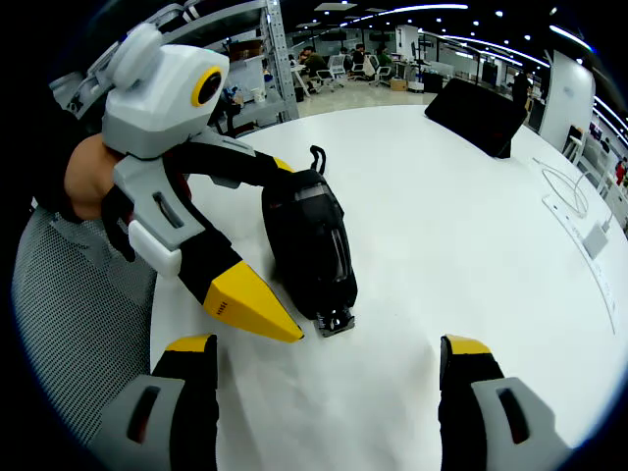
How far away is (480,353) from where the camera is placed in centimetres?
6.9

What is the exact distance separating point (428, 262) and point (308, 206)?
0.122 m

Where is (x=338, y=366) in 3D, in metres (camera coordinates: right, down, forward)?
(0.011, 0.087, 0.127)

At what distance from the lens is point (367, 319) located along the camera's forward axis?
146 millimetres

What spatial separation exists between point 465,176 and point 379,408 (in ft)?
0.986

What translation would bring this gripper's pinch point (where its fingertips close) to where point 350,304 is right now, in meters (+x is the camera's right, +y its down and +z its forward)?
(0.016, -0.017, 0.015)

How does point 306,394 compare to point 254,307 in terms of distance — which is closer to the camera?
point 254,307

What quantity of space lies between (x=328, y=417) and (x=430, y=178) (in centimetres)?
28.2

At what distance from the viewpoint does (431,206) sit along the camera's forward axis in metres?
0.209

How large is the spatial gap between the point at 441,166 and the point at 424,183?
0.064 metres

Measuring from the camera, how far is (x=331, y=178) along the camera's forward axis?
262 millimetres

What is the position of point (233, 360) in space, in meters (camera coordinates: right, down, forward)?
(-0.071, 0.095, 0.134)

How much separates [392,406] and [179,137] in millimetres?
218

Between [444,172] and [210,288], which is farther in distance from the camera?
[444,172]

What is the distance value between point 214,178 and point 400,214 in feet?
0.605

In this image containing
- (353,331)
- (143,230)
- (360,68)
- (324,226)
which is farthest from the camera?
(360,68)

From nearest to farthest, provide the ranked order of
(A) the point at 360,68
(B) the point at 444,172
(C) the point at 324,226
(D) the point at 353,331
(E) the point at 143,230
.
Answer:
(E) the point at 143,230
(C) the point at 324,226
(D) the point at 353,331
(B) the point at 444,172
(A) the point at 360,68

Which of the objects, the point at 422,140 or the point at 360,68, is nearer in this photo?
the point at 422,140

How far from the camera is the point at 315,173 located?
0.125 m

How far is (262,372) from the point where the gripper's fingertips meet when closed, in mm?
60

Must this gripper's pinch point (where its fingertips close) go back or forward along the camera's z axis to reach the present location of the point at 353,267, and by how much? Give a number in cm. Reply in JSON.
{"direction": "forward", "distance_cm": 5.1}

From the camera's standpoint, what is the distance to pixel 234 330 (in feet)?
0.496

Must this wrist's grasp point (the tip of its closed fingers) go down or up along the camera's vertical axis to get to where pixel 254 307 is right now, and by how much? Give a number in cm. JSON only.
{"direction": "up", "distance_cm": 3.3}

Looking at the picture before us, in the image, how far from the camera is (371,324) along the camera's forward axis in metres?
0.143

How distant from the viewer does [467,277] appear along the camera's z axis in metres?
0.152

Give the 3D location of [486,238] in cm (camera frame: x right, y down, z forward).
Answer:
(17.4, -0.2, 17.2)

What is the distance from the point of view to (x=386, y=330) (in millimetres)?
138
